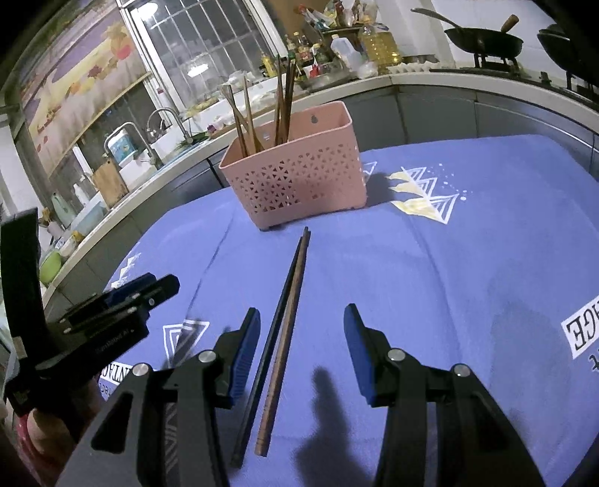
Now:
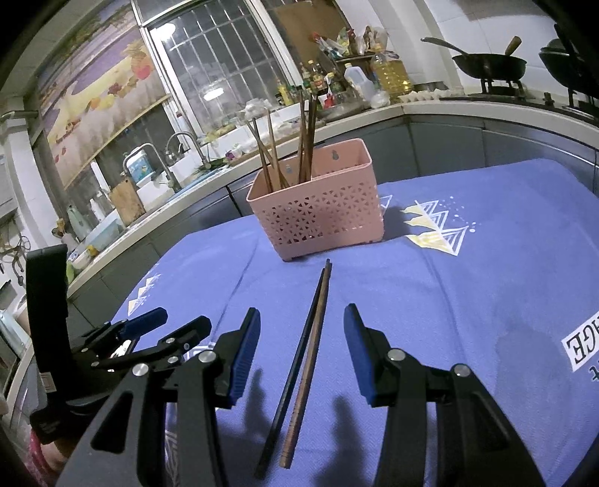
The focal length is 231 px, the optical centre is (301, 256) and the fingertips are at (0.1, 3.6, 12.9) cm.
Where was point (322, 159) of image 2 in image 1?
[300, 123]
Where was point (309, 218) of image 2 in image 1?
[284, 184]
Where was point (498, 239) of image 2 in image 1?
[490, 210]
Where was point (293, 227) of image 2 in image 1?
[269, 194]
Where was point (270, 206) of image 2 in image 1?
[243, 173]
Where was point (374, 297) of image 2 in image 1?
[356, 267]
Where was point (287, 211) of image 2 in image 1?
[261, 176]
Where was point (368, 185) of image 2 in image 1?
[348, 147]
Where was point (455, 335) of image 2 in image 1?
[446, 312]
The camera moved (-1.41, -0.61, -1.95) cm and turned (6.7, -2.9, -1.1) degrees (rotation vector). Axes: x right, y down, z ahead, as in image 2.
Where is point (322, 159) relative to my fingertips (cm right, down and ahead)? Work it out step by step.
Same point in image 1: (300, 123)
Lens distortion: too large to triangulate
Depth ≈ 32.2 cm
Right of the camera ≈ 3.1 cm
Down from the camera ≈ -14.6 cm
From the fingertips = (right, down, depth) − fingertips = (3.1, -14.6, 32.2) − (0.1, 3.6, 12.9) = (3.0, -18.2, 19.3) cm
Would the fingertips close on that exact spot? no
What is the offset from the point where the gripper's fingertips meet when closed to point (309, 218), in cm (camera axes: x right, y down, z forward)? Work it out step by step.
Same point in image 1: (284, 184)
Lens distortion: small
With the camera's turn undone = (284, 184) rotated by (-6.7, 2.9, 1.1) degrees = (297, 213)
Shift in x = 297 − 309 = -12 px
Pixels from centre = 297 − 301 = -4 px
Depth = (focal length × move right − pixels from centre × move ahead) / shift = (231 × (-1.41) − (-4) × (-1.95)) / (-12) = (-325.71 − 7.8) / (-12) = -333.51 / (-12) = 27.8 cm
Right of the camera = (x − centre x) × depth / focal length = (309 − 301) × 27.8 / 231 = 1.0 cm
Down from the camera = (y − centre y) × depth / focal length = (218 − 256) × 27.8 / 231 = -4.6 cm
From the fingertips = (right, down, depth) − fingertips = (1.0, -4.6, 27.8) − (0.1, 3.6, 12.9) = (0.9, -8.2, 14.9) cm
Would the fingertips close on that exact spot? no
